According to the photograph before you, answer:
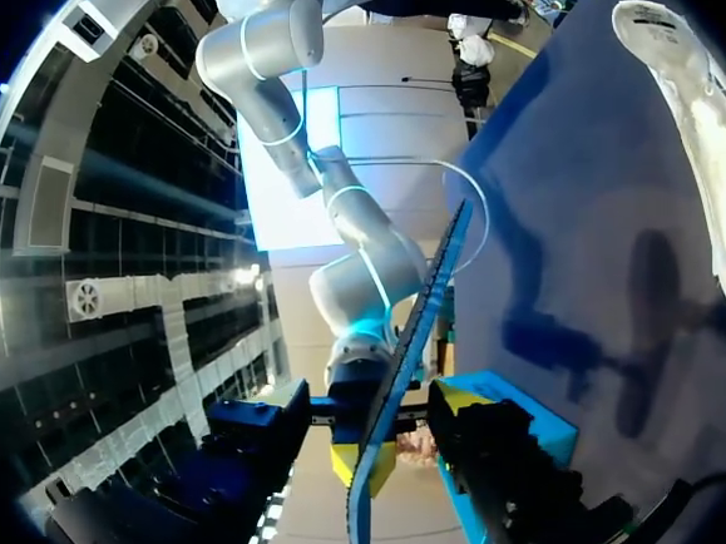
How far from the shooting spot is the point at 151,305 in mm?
2825

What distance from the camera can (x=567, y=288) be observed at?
33.6 cm

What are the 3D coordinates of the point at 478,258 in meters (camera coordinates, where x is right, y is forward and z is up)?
(0.327, 0.705, 0.039)

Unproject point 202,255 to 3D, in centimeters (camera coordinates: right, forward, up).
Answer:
(-272.3, 391.3, 30.9)

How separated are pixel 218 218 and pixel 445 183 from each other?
449.3 cm

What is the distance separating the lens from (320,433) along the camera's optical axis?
2358mm

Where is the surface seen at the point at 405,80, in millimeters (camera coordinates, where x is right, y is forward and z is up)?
(367, 1912, 1724)

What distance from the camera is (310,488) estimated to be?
1.748 m

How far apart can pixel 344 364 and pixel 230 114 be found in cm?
568.9

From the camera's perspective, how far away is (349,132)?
78.35 inches

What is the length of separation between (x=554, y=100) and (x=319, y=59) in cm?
37.8

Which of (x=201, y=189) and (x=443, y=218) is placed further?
(x=201, y=189)

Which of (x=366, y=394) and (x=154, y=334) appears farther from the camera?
(x=154, y=334)

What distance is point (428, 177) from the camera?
2.030 meters

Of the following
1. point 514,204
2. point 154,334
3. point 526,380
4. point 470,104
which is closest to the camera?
point 526,380

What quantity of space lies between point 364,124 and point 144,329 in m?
3.664

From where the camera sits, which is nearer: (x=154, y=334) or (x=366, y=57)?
(x=366, y=57)

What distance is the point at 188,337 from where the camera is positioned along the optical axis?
347.7cm

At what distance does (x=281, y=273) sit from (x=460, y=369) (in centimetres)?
176.9

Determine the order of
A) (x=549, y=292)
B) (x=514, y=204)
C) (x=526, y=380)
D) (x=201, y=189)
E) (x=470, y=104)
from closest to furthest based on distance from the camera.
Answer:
(x=549, y=292)
(x=526, y=380)
(x=514, y=204)
(x=470, y=104)
(x=201, y=189)

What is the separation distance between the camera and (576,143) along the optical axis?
26.7cm

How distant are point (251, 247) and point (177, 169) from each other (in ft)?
7.921

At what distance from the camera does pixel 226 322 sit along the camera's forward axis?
4.430m
